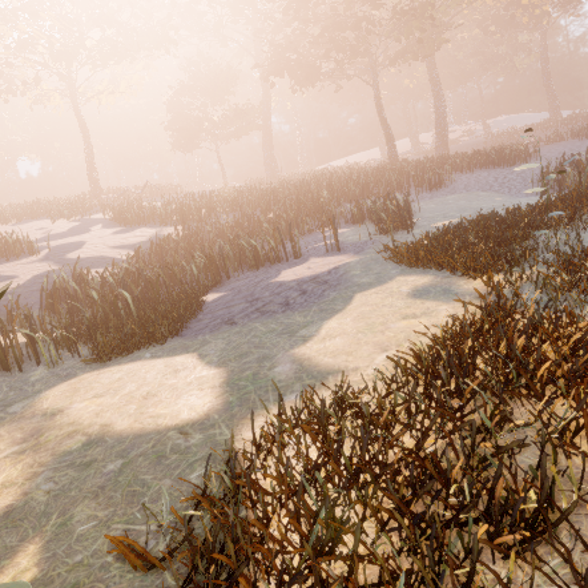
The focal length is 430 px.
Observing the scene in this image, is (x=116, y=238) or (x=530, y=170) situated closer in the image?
(x=116, y=238)

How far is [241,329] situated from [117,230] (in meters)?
18.1

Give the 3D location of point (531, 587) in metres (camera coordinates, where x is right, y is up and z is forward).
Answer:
(1.19, -1.48, 2.43)

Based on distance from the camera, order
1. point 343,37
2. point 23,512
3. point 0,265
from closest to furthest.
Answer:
1. point 23,512
2. point 0,265
3. point 343,37

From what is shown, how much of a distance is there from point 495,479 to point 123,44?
115 feet

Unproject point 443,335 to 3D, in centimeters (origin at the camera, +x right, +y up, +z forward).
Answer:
(181, -49, 554)

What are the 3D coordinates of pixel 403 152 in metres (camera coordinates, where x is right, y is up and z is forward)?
(17.49, 23.25, 69.79)

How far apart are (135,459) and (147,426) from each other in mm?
684

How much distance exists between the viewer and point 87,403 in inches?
249

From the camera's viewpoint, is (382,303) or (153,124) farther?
(153,124)

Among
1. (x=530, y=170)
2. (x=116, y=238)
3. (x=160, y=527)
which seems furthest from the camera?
(x=530, y=170)

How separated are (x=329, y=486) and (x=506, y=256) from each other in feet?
20.9

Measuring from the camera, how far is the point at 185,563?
300 cm

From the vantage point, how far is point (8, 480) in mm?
4689

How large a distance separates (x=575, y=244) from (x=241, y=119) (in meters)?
38.6

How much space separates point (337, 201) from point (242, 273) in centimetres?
1173

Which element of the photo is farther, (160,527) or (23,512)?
(23,512)

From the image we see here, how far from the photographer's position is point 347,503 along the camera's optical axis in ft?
11.3

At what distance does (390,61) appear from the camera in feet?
123

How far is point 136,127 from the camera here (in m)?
63.2

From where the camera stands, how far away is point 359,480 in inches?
143

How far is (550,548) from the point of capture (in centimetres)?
281

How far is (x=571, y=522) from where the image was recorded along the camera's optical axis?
296 cm
